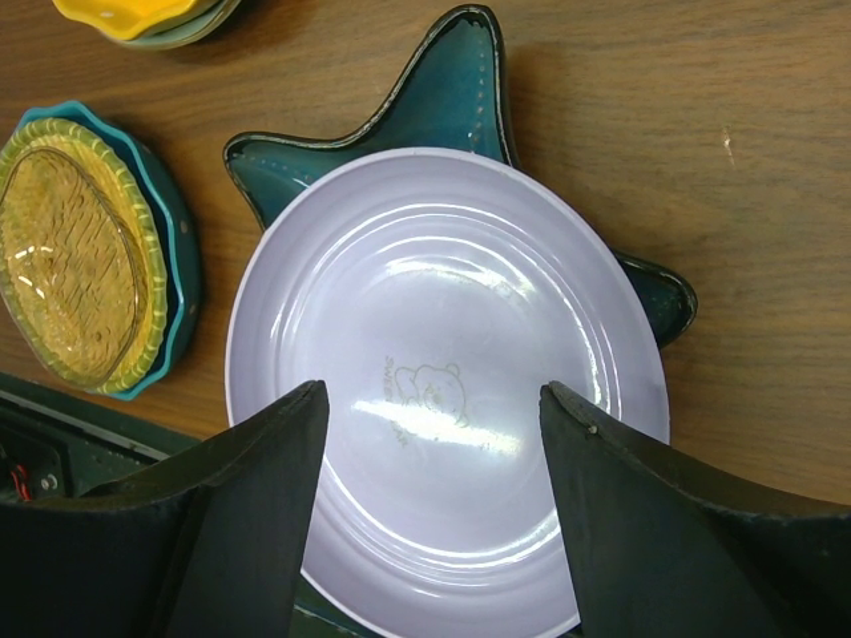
- distance from fingertips to the blue star-shaped plate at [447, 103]: 119 mm
